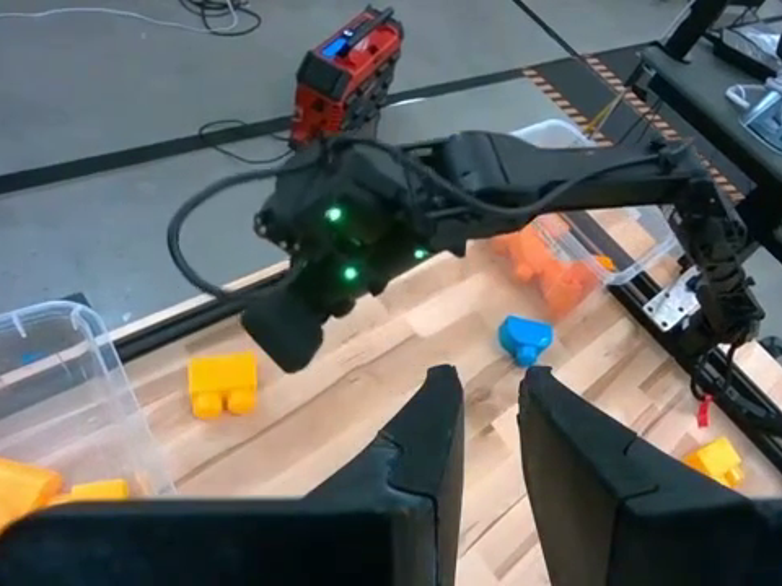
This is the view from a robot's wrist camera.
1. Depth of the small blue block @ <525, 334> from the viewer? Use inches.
27 in
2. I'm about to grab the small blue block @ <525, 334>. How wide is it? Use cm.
6 cm
